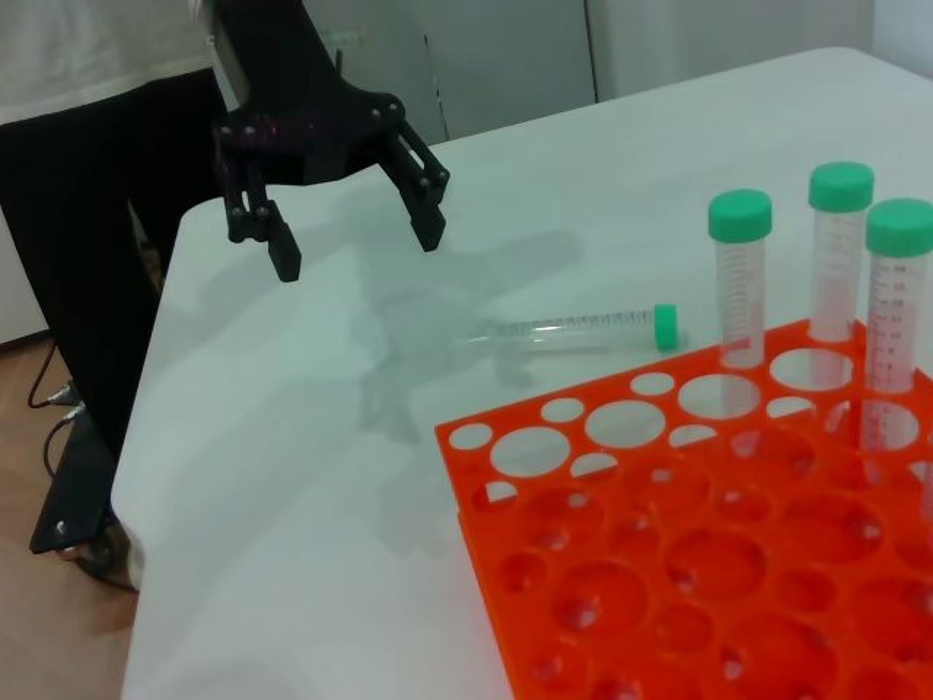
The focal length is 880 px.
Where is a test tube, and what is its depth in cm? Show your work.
Location: (739, 212)
Edge pixels: (740, 190), (740, 368)
Size in pixels = 368 - 190 = 178 px
True size ≈ 6.6 cm
Depth = focal length · true size / size in pixels = 880 · 6.6 / 178 = 32.6 cm
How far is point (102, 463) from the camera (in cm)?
176.4
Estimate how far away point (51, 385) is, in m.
2.229
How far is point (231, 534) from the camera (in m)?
0.404
